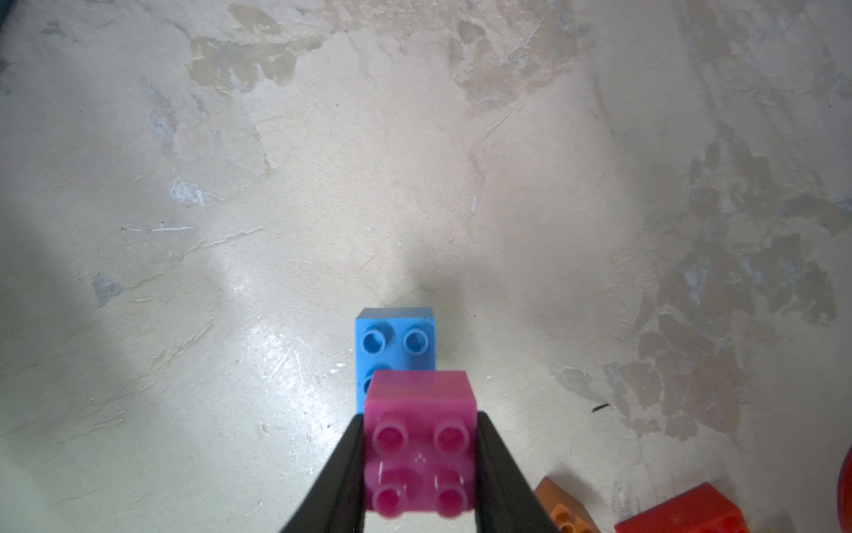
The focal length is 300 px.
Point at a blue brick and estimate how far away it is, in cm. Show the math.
Location: (395, 332)
Edges: (356, 360), (435, 359)
Apparent span = √((435 − 356)² + (360 − 359)²) = 79 px
Actual span ≈ 3.1 cm
Distance = focal length × actual span / apparent span = 300 × 3.1 / 79 = 11.8 cm
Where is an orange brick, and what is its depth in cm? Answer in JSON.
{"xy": [566, 511], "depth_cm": 16.8}
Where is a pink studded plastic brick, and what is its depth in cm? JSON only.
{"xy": [421, 404], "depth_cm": 8.4}
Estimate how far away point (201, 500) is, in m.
0.178
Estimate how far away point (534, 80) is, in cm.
17.2
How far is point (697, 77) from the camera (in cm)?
17.5
